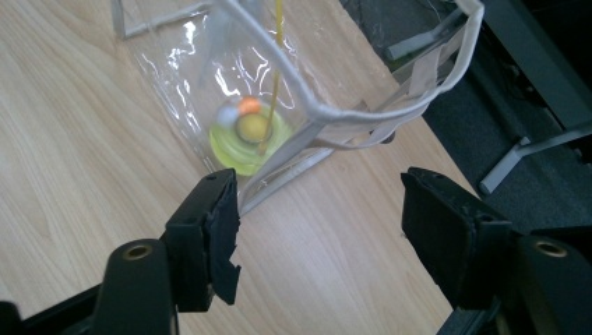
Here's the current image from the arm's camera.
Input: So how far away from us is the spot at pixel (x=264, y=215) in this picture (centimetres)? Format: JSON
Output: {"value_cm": 33.8}
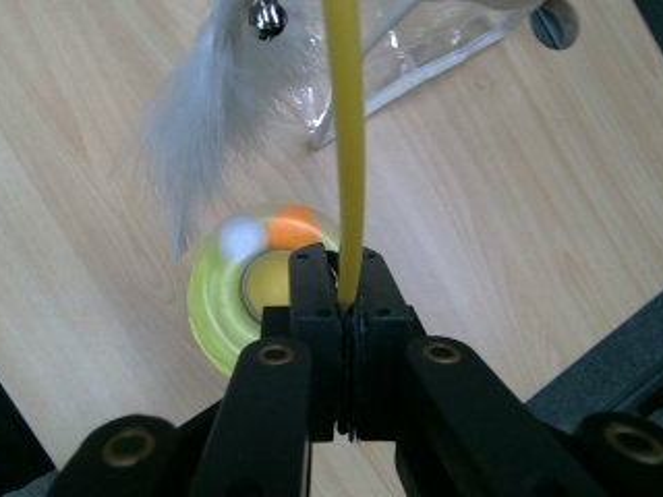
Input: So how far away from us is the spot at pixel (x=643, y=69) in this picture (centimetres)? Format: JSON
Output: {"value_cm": 43.0}
